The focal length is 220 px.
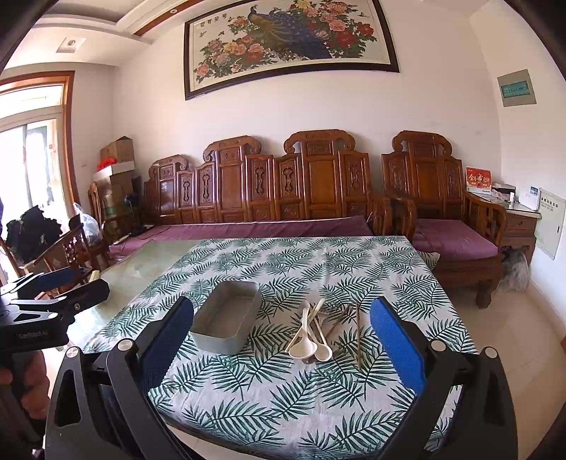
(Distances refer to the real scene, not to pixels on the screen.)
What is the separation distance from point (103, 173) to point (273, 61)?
73.89 inches

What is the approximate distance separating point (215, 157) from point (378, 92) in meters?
1.41

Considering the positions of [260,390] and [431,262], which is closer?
[260,390]

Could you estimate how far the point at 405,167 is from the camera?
1336mm

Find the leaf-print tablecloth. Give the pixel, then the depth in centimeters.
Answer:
(283, 396), 30.5 centimeters

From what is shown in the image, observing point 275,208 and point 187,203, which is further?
point 187,203

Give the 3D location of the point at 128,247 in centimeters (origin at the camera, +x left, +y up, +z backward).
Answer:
(119.4, -6.6, -139.0)

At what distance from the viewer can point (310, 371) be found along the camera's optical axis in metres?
0.35

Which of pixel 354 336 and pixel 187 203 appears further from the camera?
pixel 187 203

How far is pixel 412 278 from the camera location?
572mm

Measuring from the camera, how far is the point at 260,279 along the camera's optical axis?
67.6 centimetres

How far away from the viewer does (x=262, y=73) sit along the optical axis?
1358 mm

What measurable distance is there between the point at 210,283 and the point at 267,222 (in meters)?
0.97

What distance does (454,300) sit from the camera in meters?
0.85

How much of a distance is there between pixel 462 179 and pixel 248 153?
171.3 centimetres

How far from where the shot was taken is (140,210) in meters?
1.89

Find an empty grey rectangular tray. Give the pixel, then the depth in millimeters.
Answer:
[226,316], 519 millimeters

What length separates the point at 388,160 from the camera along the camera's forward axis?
1366 millimetres

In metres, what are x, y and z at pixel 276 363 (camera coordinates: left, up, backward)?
(0.011, -0.243, -0.375)
